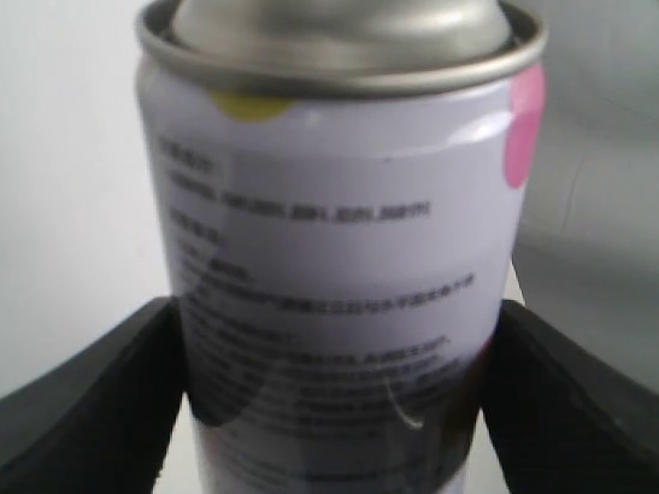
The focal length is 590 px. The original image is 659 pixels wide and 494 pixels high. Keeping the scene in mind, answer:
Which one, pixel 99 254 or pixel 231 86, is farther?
pixel 99 254

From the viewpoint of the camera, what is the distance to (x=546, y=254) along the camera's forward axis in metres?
0.899

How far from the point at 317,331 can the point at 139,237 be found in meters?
0.151

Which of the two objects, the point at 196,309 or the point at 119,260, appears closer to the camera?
the point at 196,309

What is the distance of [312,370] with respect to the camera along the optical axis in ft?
0.300

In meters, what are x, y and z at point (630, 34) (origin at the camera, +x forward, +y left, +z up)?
(0.675, -0.345, 0.244)

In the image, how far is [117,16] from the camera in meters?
0.218

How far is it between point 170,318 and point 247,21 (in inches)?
2.41

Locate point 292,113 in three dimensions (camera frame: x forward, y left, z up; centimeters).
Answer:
(7.5, 0.5, 1.7)

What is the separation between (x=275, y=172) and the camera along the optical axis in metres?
0.076

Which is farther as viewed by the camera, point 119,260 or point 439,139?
point 119,260

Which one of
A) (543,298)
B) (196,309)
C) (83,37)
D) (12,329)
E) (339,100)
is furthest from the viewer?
(543,298)

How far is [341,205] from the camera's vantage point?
3.04 inches

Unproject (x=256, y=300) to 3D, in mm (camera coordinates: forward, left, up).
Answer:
(87, 11, -8)

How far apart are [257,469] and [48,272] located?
6.12 inches

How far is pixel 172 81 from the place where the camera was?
3.22 inches

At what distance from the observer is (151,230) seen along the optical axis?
224 millimetres

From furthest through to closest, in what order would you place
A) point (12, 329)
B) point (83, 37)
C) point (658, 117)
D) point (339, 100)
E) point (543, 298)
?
1. point (543, 298)
2. point (658, 117)
3. point (83, 37)
4. point (12, 329)
5. point (339, 100)

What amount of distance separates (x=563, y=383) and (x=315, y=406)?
40 mm

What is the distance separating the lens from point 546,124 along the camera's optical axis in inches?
30.99

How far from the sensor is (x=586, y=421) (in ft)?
0.285

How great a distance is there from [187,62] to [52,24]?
0.146m

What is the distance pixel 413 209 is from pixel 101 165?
0.526 feet
